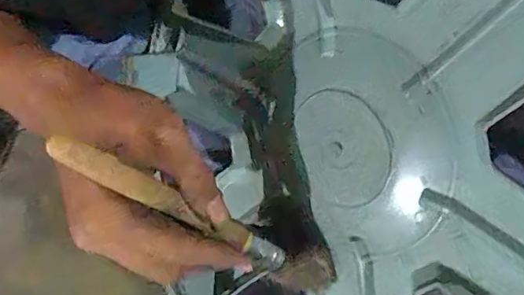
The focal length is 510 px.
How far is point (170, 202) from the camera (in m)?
0.28
